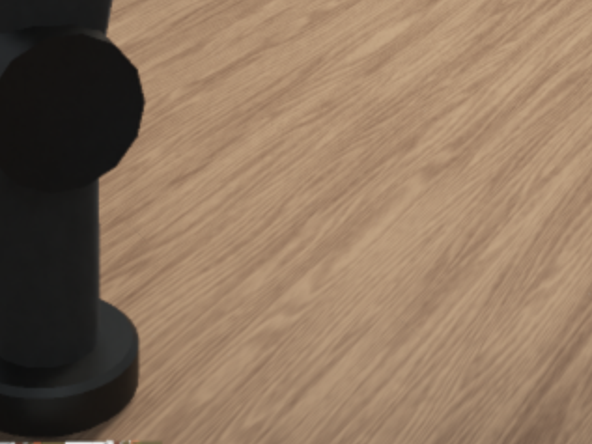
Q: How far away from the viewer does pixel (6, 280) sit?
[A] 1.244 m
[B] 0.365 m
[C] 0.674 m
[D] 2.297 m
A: [C] 0.674 m
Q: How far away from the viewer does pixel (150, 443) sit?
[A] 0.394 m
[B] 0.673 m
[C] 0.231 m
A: [B] 0.673 m
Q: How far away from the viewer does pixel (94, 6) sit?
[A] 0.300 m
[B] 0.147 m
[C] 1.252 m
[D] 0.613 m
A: [D] 0.613 m
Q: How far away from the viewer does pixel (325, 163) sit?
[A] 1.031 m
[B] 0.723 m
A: [A] 1.031 m
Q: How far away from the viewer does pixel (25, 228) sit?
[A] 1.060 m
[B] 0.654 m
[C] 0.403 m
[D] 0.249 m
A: [B] 0.654 m
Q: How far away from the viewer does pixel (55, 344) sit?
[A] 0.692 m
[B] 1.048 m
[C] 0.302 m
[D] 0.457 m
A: [A] 0.692 m
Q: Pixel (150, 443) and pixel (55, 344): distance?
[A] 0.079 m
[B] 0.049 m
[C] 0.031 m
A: [A] 0.079 m
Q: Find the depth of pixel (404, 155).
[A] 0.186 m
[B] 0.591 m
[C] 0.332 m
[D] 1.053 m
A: [D] 1.053 m
